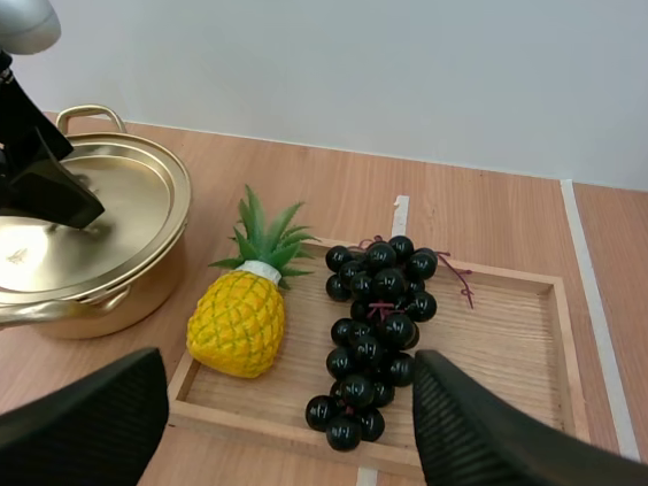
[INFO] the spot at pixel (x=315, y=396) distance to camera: 0.275m.
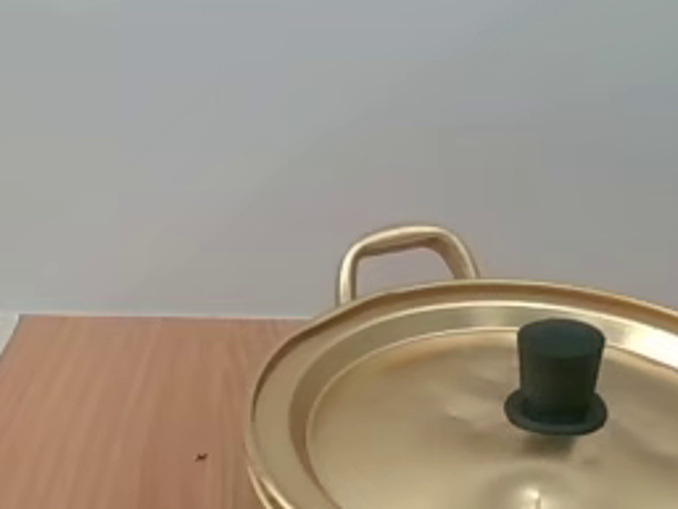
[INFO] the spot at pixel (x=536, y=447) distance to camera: 0.270m.
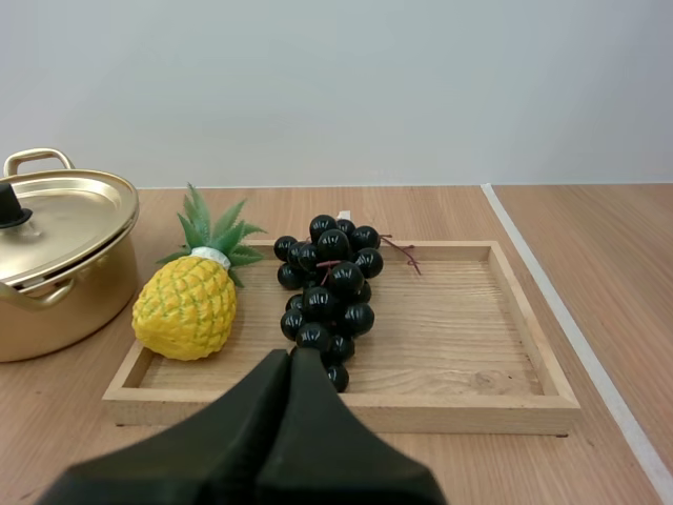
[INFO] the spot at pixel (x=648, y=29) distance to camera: 0.379m.
